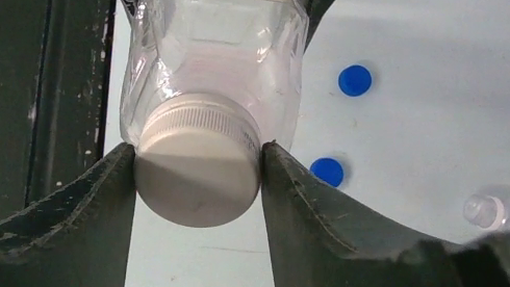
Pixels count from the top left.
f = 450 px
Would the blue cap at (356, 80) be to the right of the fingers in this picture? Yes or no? yes
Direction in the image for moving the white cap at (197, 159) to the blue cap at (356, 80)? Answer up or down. up
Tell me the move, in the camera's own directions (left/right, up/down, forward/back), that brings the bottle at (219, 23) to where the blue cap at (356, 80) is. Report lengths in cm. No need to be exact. right 15 centimetres / down 1 centimetre / forward 27 centimetres
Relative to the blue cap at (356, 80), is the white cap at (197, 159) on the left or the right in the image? left
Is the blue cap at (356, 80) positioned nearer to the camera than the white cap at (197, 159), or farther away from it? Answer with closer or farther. farther
